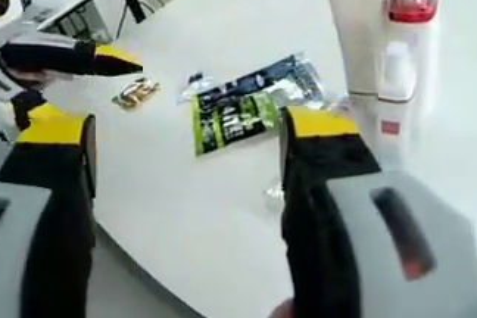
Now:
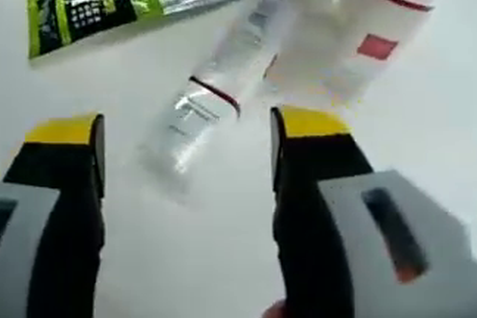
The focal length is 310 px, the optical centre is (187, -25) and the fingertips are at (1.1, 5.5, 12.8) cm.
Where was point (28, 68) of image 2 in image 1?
[195, 163]
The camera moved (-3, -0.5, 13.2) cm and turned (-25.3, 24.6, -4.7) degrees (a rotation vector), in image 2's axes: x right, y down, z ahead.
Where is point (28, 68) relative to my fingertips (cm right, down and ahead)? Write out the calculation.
Same point in image 1: (195, 163)
Lens distortion: too large to triangulate
Estimated depth ≈ 17.6 cm
Right of the camera ≈ -10.3 cm
Down from the camera ≈ 6.1 cm
From the fingertips = (right, down, depth) − fingertips = (-10.3, 6.1, 17.6) − (1.1, 5.5, 12.8) = (-11.4, 0.6, 4.8) cm
Between the fingers? no
